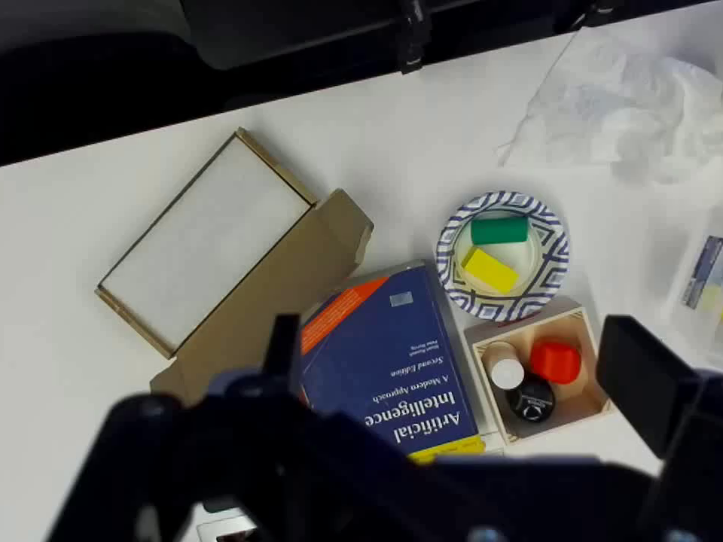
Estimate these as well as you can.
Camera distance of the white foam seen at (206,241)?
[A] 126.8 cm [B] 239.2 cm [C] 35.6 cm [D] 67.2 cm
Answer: D
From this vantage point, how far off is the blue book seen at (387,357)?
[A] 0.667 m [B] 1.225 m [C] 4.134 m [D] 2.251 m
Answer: A
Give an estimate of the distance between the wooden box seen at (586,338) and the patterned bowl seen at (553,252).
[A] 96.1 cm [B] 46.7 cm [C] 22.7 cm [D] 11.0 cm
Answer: D
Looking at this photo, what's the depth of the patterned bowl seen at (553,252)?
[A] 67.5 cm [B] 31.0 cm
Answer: A
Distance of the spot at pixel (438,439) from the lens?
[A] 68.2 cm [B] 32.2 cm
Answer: A
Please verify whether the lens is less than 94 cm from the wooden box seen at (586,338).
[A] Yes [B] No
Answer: A
